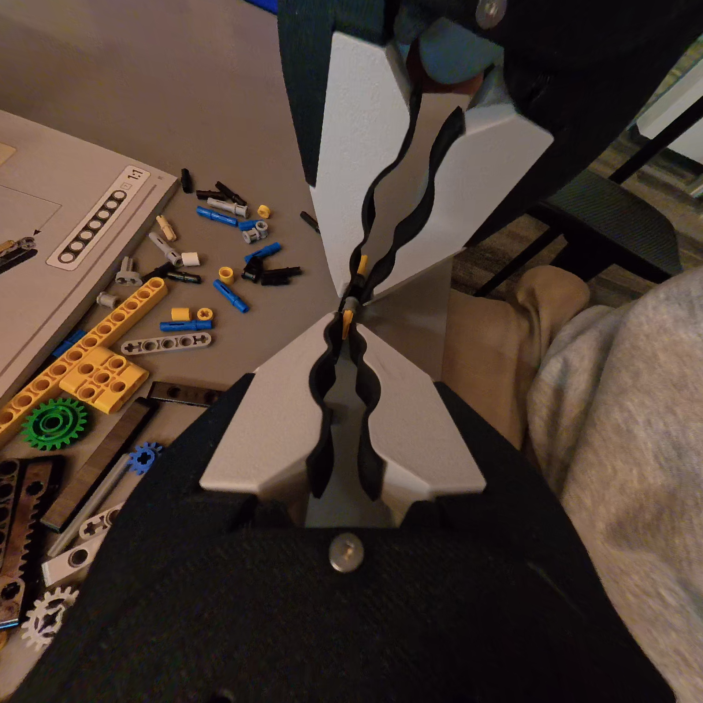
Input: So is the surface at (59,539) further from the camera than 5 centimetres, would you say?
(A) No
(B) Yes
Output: B
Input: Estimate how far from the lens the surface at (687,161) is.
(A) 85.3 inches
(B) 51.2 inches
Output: A
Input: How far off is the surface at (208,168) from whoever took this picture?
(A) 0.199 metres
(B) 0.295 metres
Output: A
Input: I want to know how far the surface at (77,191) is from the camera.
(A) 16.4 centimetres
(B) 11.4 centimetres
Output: A
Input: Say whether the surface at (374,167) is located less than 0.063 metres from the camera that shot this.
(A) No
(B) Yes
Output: A
